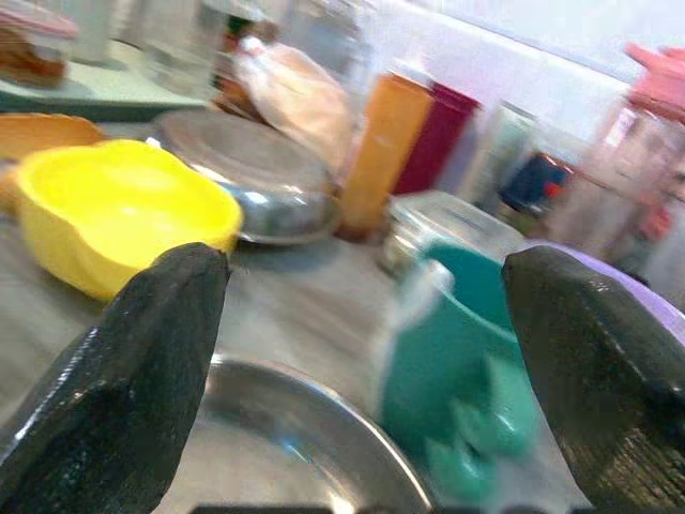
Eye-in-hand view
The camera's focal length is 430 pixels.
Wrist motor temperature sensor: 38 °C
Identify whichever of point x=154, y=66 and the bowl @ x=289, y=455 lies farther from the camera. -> Point x=154, y=66.
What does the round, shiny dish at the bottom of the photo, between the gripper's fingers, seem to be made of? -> Metal
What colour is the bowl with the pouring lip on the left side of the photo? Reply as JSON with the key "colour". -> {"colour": "yellow"}
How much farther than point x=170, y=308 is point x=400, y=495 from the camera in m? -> 0.111m.
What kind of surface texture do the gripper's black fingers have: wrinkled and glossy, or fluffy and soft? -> Wrinkled and glossy
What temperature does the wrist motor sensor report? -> 38 °C
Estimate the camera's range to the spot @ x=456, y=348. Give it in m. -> 0.185m.
